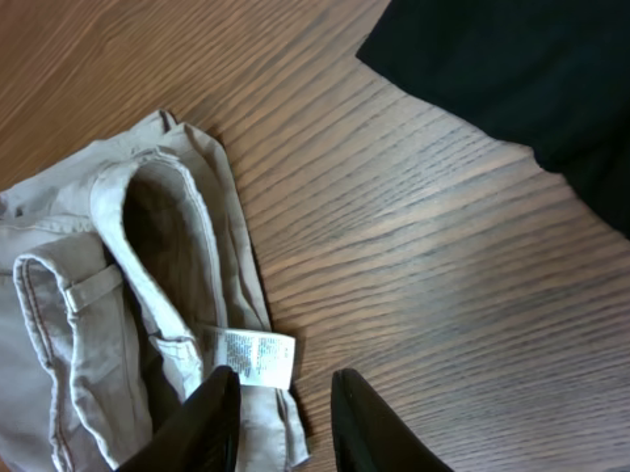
claw alignment to the black garment at (x=574, y=74) (inches; use signs: + is right and up): +5.1, +2.3
fingers to the small white tag at (x=253, y=352) forward along the approach axis (inches): 5.3
fingertip-to-small white tag at (x=253, y=352) lateral offset (inches; positive means right): -0.7
fingertips to the black garment at (x=574, y=74) along approach axis (inches): 5.1
